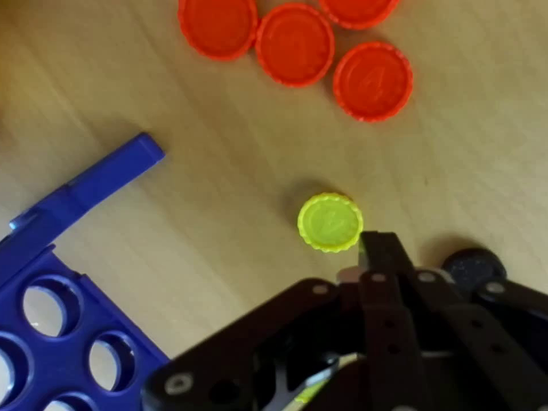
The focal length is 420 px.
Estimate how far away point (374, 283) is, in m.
0.124
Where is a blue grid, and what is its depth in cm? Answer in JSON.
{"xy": [51, 357], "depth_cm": 16.0}
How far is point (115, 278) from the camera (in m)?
0.247
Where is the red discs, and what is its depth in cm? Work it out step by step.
Pixel: (296, 46)
Opposite edges: (254, 45), (334, 45)
Size in the image = 334 - 254 = 80 px
Actual size ≈ 3.2 cm
Distance = focal length · actual size / size in the image = 420 · 3.2 / 80 = 16.8 cm
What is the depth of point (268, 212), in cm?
21.1
